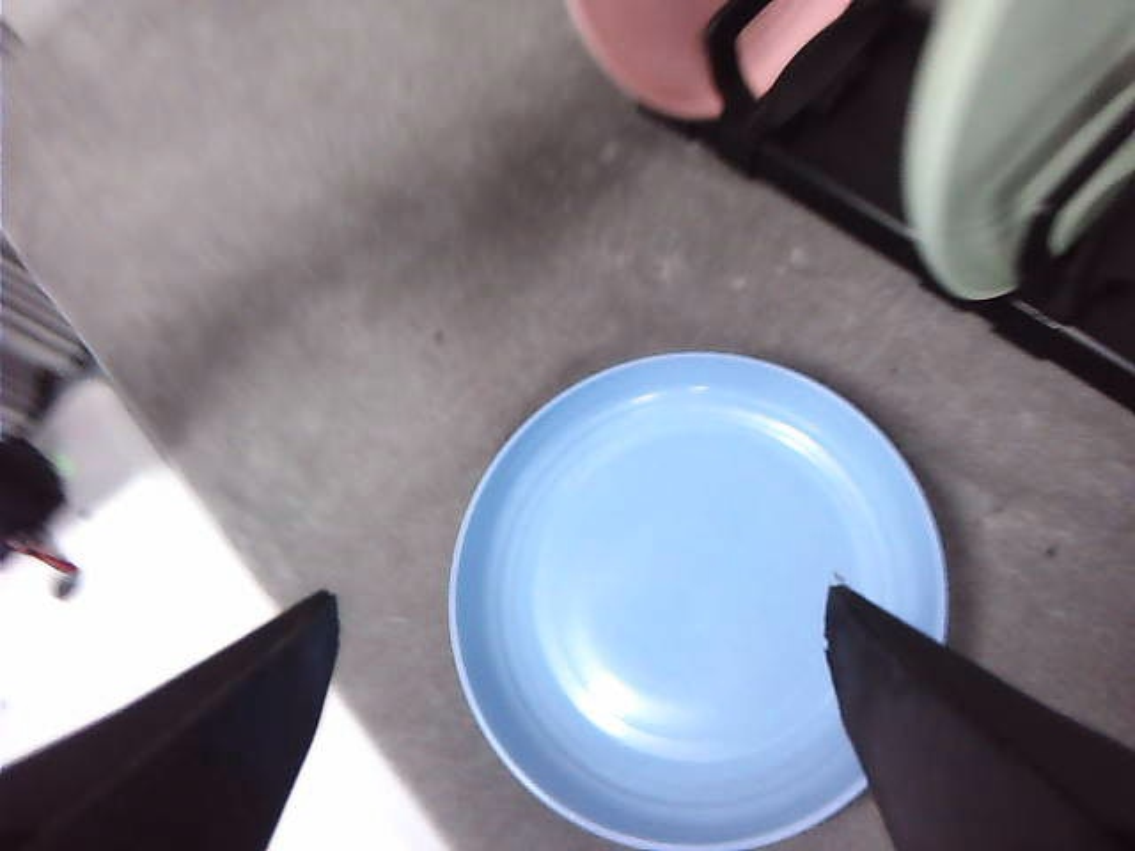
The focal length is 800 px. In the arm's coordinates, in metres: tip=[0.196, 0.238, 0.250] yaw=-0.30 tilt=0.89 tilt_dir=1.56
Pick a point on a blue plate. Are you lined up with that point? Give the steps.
Blue plate: pixel (696, 594)
Going straight down, the gripper lands at: (763, 743)
Error right in the picture ≈ -0.022 m
Error up in the picture ≈ 0.058 m
Picture right, in the arm's axes = (cos(yaw), sin(yaw)) = (cos(-0.30), sin(-0.30)) = (0.955, -0.296)
Picture up, in the arm's axes = (-sin(yaw), cos(yaw)) = (0.296, 0.955)
Move = error right × picture right + error up × picture up = -0.022 × (0.955, -0.296) + 0.058 × (0.296, 0.955) = (-0.004, 0.062) m
New position = tip + move = (0.196, 0.238) + (-0.004, 0.062) = (0.192, 0.300) m
Length of the move = √((-0.004)² + 0.062²) = 0.062 m
Lined up (within 0.02 m)? 0.062 ≥ 0.02, so no
